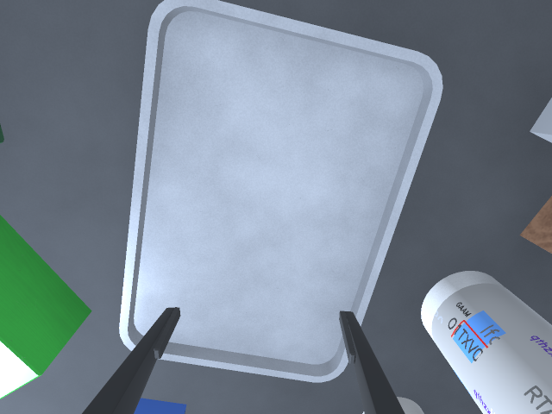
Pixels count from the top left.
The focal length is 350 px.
**Question:** What depth would a depth sensor at the camera report for the tray at column 266, row 184 (millimetres)? Leave out the unit.
**Answer:** 190

**Question:** The spot at column 388, row 108 or the spot at column 81, row 354: which one is farther away from the camera?
**Answer:** spot at column 81, row 354

**Question:** The spot at column 57, row 115 is less than 400 mm from camera, true?
**Answer:** Yep.

**Question:** Could you check if the spot at column 238, row 71 is closer to the camera than 400 mm?
**Answer:** Yep.

**Question:** Estimate the camera's range to the spot at column 12, row 210. Use millimetres. Leave out the unit.
**Answer:** 193

**Question:** Distance of the spot at column 81, row 354 relative to the tray at column 266, row 184 (millimetres)? Leave out the unit.
**Answer:** 167

**Question:** Give me the range from the camera to the spot at column 494, row 293. Use millimetres. Leave out the unit.
**Answer:** 190

**Question:** please estimate depth for the spot at column 327, row 403
Use millimetres. Leave out the unit.
**Answer:** 245

